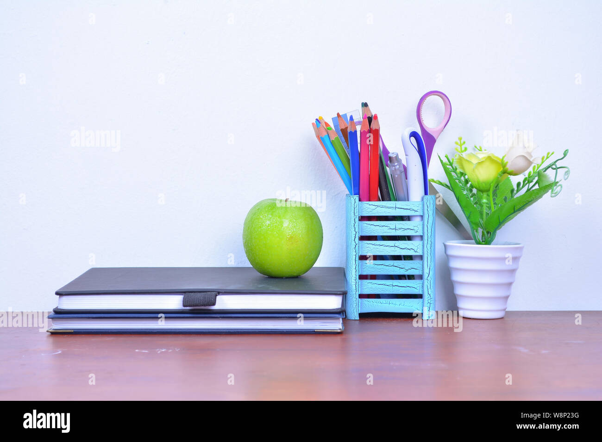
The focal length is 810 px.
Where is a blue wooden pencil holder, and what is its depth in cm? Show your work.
Pixel: (384, 260)
Endpoints: (387, 201), (390, 311)
Size in pixels = √((390 − 387)² + (311 − 201)²) = 110 px
Real size ≈ 10.3 cm
Distance from the camera = focal length × real size / size in pixels = 810 × 10.3 / 110 = 75.8 cm
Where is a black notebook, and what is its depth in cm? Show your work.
Pixel: (201, 291)
Endpoints: (56, 291), (345, 291)
Size in pixels = 345 − 56 = 289 px
Real size ≈ 24.7 cm
Distance from the camera = focal length × real size / size in pixels = 810 × 24.7 / 289 = 69.2 cm
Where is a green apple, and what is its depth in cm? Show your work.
Pixel: (282, 237)
Endpoints: (247, 213), (315, 261)
Size in pixels = √((315 − 247)² + (261 − 213)²) = 83 px
Real size ≈ 7.6 cm
Distance from the camera = focal length × real size / size in pixels = 810 × 7.6 / 83 = 74.2 cm
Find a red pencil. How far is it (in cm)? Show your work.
Pixel: (364, 160)
Endpoints: (364, 115), (364, 200)
Size in pixels = 200 − 115 = 85 px
Real size ≈ 7.9 cm
Distance from the camera = focal length × real size / size in pixels = 810 × 7.9 / 85 = 75.3 cm
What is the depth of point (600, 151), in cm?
82.2
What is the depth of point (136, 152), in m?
0.824
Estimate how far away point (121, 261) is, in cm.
82.5
